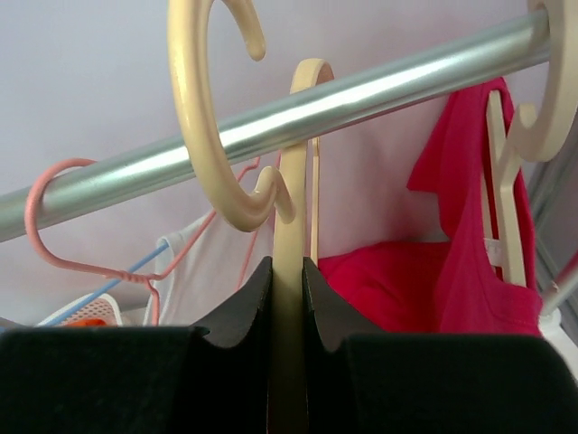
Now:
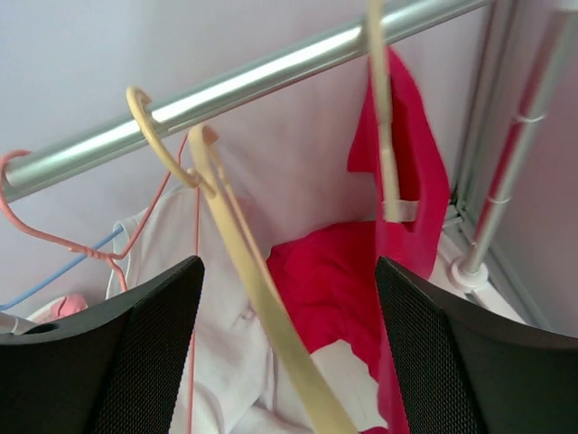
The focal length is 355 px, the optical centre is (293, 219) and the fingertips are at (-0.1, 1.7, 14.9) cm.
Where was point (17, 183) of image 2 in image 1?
[53, 208]
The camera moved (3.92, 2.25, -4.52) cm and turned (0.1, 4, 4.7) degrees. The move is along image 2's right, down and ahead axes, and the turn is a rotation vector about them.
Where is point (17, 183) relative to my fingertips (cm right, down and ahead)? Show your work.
In image 1: (53, 208)
Lens distortion: small
Corrected for the turn = (53, 208) rotated by (-0.1, -4, -4.7) degrees = (15, 230)
Parallax in y = 230 - 183 = 47 px
Pixels from centre = 230 - 219 = 11 px
Depth = (focal length × move down - pixels from centre × move ahead) / parallax = (355 × 2.25 - 11 × (-4.52)) / 47 = (798.75 - (-49.72)) / 47 = 848.47 / 47 = 18.1 cm
Right of the camera ≈ -14.3 cm
Down from the camera ≈ -1.8 cm
From the fingertips = (right, down, depth) - fingertips = (-14.3, -1.8, 18.1) - (-0.1, 1.7, 14.9) = (-14.2, -3.5, 3.2) cm
Would the fingertips close on that exact spot? no
